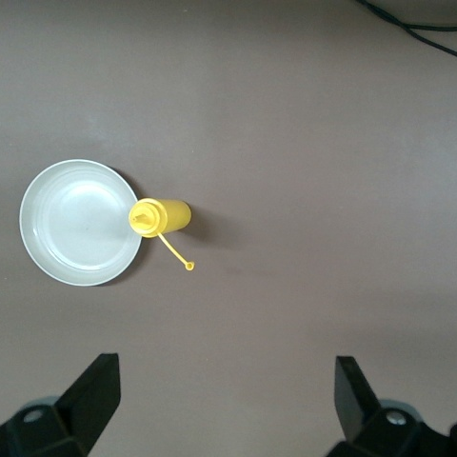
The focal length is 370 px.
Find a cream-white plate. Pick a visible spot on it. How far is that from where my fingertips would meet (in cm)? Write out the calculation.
Where the fingertips would meet: pixel (230, 364), depth ≈ 16.4 cm
Cream-white plate: pixel (79, 238), depth ≈ 59.1 cm
Forward = object depth - fingertip depth = 59.1 - 16.4 = 42.7 cm
Right of the fingertips ≈ -27.1 cm
Down from the fingertips ≈ -4.6 cm
Straight-line distance = √(forward² + right² + down²) = √(42.7² + (-27.1)² + (-4.6)²) = 50.8 cm
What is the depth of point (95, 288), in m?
0.605
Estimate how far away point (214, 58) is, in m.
0.560
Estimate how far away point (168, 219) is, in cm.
45.9
